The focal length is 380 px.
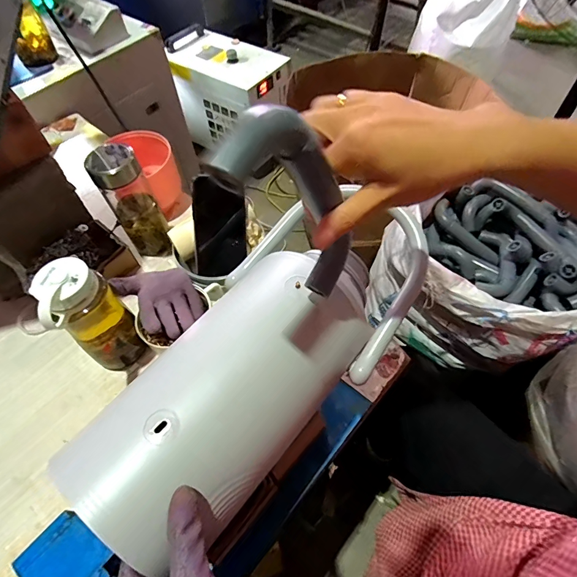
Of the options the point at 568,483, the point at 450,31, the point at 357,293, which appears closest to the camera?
the point at 357,293

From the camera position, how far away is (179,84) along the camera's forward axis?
5.542ft

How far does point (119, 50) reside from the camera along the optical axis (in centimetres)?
105.9

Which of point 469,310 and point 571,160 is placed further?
point 469,310

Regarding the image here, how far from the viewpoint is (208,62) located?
5.217ft

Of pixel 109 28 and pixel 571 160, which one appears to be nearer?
pixel 571 160

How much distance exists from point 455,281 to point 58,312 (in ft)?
1.98

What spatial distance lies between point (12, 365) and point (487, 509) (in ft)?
2.38

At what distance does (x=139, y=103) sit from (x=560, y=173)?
4.028 ft

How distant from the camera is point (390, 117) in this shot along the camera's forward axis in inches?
10.17

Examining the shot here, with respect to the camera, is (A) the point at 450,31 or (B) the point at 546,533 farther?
(A) the point at 450,31

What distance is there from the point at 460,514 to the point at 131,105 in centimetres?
131.5

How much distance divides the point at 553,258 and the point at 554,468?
0.34 m

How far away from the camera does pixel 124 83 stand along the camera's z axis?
1.13m

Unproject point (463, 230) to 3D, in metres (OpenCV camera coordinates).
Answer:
(0.349, -0.116, 0.754)

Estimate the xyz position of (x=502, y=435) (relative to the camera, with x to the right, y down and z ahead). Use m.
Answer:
(0.345, 0.237, 0.611)

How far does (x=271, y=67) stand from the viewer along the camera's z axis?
1.53m

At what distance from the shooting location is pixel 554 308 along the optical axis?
647 mm

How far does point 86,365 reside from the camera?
1.912ft

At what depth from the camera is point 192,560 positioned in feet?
0.84

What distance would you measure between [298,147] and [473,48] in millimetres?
1854

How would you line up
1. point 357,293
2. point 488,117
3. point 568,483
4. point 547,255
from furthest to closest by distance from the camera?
point 547,255 → point 568,483 → point 357,293 → point 488,117

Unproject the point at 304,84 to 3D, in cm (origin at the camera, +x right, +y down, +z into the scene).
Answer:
(5.2, -68.0, 126.1)
